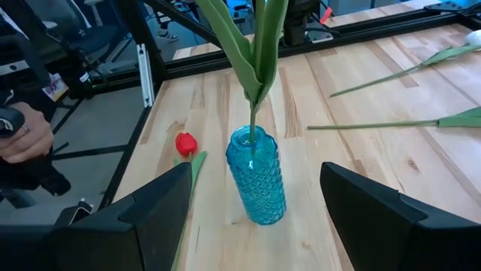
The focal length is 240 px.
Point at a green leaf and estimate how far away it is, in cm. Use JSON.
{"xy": [236, 47], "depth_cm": 12.6}
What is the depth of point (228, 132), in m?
0.449
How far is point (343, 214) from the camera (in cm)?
9.1
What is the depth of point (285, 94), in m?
0.497
